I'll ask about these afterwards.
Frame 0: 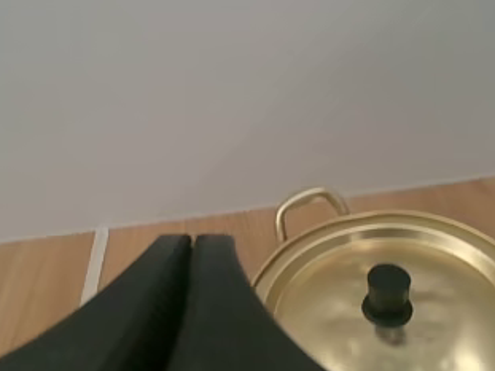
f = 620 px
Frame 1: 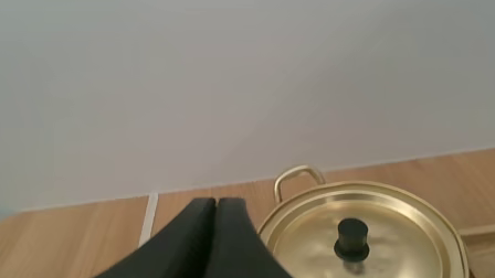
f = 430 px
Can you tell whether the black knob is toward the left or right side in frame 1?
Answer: right
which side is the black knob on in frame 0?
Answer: right
